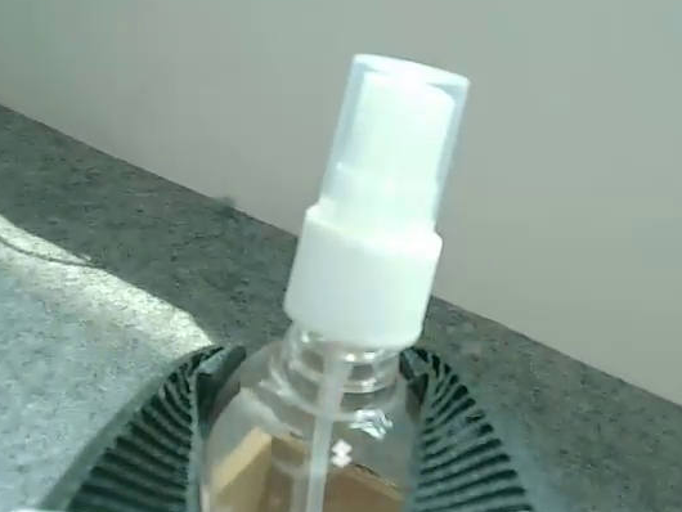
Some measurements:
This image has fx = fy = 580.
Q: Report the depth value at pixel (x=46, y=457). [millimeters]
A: Looks like 182mm.
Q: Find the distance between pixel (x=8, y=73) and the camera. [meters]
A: It's 0.369m away.
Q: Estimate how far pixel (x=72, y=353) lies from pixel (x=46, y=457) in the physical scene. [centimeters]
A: 4.6cm
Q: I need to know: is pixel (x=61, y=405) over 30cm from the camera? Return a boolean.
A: false
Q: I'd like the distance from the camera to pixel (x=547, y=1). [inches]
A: The depth is 9.3in.
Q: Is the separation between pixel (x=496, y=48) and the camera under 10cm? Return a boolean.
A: false
